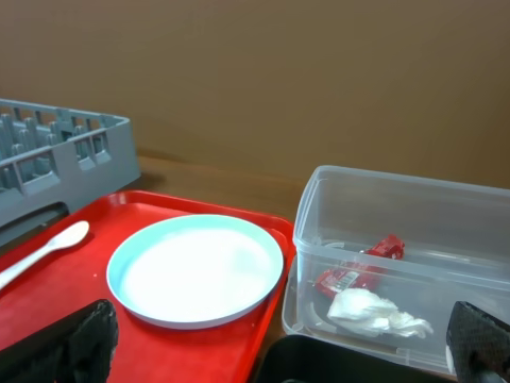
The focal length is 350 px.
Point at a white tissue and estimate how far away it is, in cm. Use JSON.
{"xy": [364, 313], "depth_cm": 29.5}
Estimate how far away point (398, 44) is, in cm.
51.4
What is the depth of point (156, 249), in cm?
41.2
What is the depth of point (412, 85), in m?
0.533
